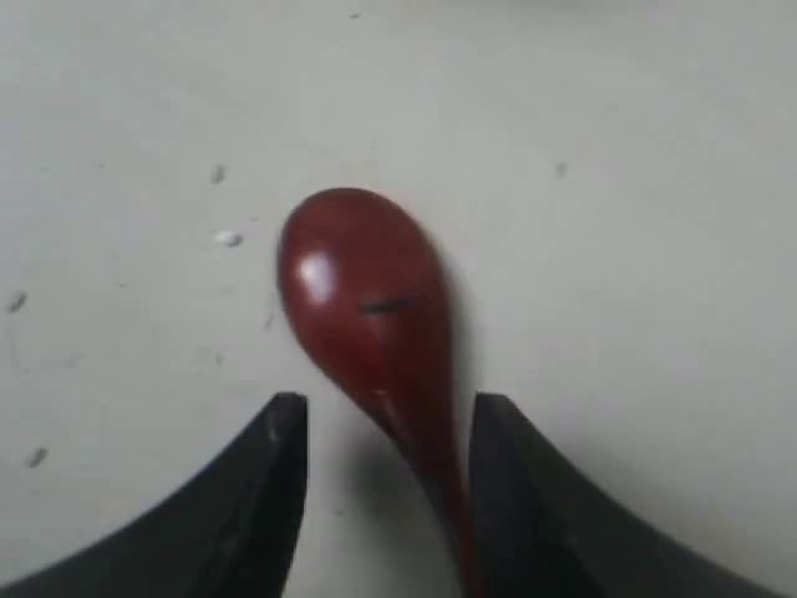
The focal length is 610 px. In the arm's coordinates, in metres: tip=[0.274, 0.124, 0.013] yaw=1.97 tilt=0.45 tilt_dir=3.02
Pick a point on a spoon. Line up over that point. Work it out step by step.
Spoon: at (364, 292)
Where the gripper would land: (371, 415)
Gap right in the picture ≈ -0.003 m
Gap up in the picture ≈ 0.027 m
Picture right, in the arm's axes = (cos(yaw), sin(yaw)) = (cos(1.97), sin(1.97)) = (-0.389, 0.921)
Picture up, in the arm's axes = (-sin(yaw), cos(yaw)) = (-0.921, -0.389)
Move = gap right * picture right + gap up * picture up = -0.003 * (-0.389, 0.921) + 0.027 * (-0.921, -0.389) = (-0.024, -0.013) m
Goal = tip + move = (0.274, 0.124) + (-0.024, -0.013) = (0.250, 0.111) m
Length of the move = sqrt((-0.024)^2 + (-0.013)^2) = 0.027 m
Lined up before moving (within 0.02 m)? 0.027 >= 0.02, so no
